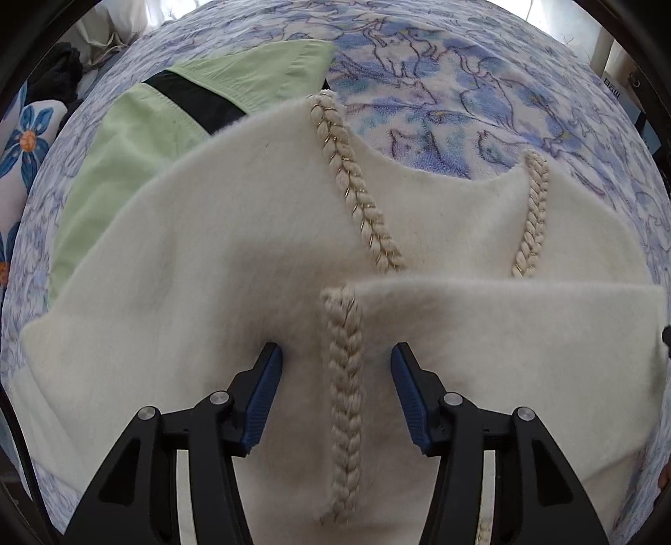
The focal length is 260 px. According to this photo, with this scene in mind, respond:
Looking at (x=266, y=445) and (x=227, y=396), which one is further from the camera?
(x=266, y=445)

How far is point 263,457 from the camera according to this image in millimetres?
108

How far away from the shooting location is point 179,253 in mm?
114

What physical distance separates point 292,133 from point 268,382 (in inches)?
4.87

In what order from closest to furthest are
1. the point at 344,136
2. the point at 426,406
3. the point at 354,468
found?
the point at 426,406 → the point at 354,468 → the point at 344,136

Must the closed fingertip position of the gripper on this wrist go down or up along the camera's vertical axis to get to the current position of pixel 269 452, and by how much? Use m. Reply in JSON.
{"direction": "down", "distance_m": 0.051}

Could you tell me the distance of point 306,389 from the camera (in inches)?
4.53

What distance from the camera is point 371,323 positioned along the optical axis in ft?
0.385

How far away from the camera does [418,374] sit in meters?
0.090

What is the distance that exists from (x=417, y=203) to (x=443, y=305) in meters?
0.061

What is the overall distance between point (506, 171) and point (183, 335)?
0.815 feet

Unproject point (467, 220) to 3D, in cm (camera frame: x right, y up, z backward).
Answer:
(8.4, 4.0, -14.3)

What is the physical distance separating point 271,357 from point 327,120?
12.6 cm

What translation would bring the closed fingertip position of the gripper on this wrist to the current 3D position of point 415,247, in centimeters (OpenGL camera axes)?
(4.5, 5.5, -0.4)

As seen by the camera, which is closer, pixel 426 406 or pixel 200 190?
pixel 426 406

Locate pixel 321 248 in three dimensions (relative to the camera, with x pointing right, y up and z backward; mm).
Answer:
(-6, 17, -121)

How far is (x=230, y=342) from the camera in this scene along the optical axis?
11.2cm

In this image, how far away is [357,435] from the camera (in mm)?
110

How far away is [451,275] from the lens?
0.440 feet

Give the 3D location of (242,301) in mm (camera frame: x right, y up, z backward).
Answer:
(-43, -8, -115)

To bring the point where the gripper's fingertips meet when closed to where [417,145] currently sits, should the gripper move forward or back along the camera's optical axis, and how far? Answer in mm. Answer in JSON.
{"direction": "forward", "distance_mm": 38}

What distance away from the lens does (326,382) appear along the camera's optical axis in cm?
11.5

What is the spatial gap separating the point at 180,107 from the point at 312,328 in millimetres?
217

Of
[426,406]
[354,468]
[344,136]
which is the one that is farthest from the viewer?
[344,136]

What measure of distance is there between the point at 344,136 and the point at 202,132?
10.7 centimetres

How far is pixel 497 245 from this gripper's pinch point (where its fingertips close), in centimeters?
11.9

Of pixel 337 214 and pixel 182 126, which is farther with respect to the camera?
pixel 182 126
